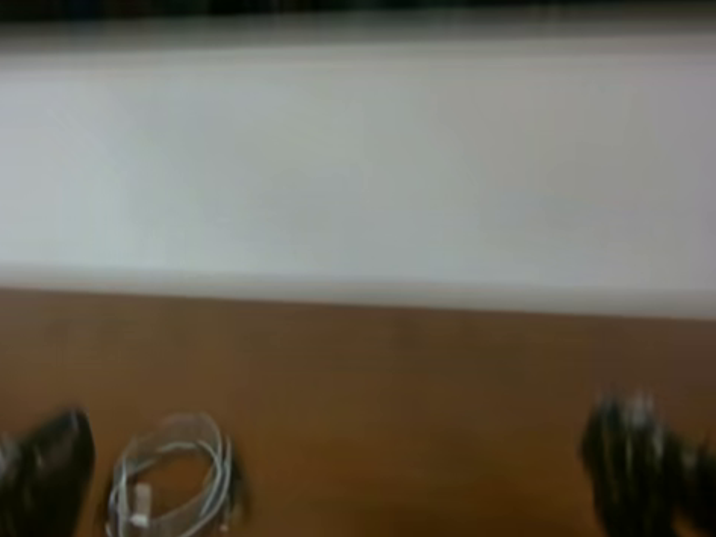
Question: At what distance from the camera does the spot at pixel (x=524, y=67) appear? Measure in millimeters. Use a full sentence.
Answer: The camera sees the spot at pixel (x=524, y=67) at a depth of 608 millimeters.

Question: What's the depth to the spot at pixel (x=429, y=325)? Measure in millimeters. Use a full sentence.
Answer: Along the camera's viewing axis, the spot at pixel (x=429, y=325) is 686 millimeters out.

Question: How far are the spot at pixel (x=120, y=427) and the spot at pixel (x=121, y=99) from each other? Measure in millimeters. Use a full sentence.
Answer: The vector from the spot at pixel (x=120, y=427) to the spot at pixel (x=121, y=99) has a length of 441 millimeters.

